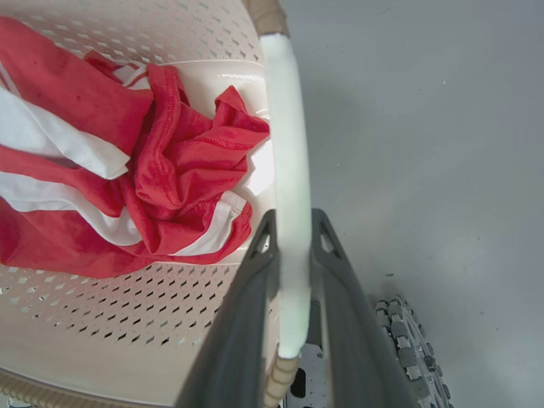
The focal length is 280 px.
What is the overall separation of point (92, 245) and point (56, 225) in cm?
3.0

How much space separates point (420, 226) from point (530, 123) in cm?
21.0

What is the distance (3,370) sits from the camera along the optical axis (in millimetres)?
164

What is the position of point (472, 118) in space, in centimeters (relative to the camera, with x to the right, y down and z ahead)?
(28.8, -12.4, 38.1)

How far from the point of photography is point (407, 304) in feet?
1.616

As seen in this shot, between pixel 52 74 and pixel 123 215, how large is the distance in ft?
0.354

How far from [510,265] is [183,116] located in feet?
1.714

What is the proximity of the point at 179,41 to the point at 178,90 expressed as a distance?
36 millimetres

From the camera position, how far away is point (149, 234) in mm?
231

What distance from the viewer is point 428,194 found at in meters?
0.428

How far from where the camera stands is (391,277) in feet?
1.589

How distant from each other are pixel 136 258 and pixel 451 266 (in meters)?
0.466

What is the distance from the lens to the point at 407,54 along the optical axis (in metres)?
0.384

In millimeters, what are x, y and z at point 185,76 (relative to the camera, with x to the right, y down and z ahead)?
(-75, -110, 245)

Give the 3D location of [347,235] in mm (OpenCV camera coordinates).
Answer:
(131, 55, 484)

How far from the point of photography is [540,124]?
0.358 m

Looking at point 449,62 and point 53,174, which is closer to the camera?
point 53,174

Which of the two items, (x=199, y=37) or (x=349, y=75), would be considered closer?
(x=199, y=37)

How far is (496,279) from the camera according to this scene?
0.435 meters

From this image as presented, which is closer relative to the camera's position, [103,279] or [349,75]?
[103,279]

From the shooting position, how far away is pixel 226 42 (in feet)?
0.677
